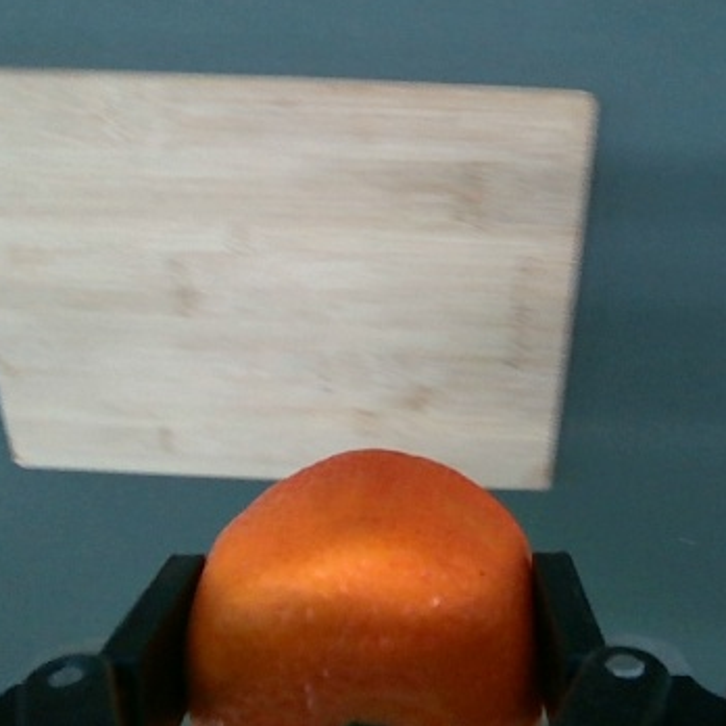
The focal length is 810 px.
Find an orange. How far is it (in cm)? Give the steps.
Location: (361, 643)
Edge pixels: (190, 628), (530, 628)
Span in pixels = 530 − 190 = 340 px
Real span ≈ 5.8 cm
Depth = focal length × real span ÷ span in pixels = 810 × 5.8 ÷ 340 = 13.8 cm
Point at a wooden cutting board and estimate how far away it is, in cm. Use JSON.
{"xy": [251, 278], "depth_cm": 43.8}
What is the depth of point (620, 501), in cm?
51.4
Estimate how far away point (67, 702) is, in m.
0.107
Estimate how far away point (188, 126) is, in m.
0.403
